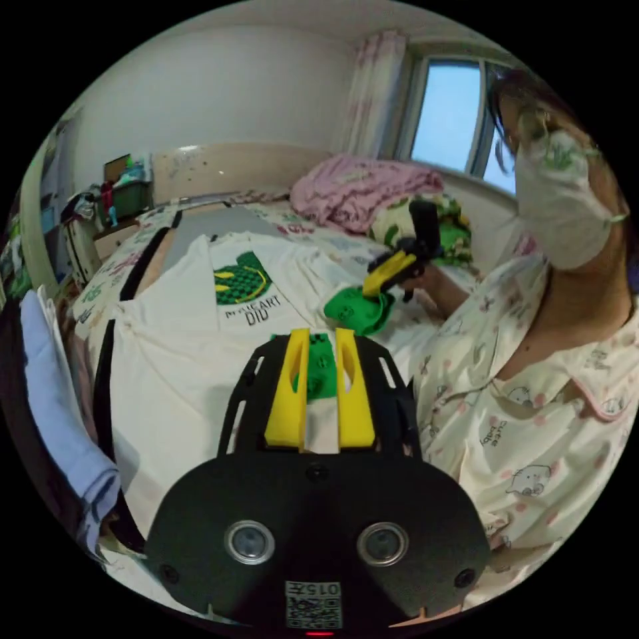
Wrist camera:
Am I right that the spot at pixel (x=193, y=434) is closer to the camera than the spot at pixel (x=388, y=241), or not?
yep
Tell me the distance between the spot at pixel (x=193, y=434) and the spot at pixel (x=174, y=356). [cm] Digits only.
19.6
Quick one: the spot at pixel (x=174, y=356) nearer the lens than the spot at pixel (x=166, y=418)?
nope
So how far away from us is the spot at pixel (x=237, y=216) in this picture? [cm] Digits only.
132.8
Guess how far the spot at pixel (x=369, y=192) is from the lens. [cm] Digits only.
122.5
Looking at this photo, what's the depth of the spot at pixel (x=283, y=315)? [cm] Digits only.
50.9
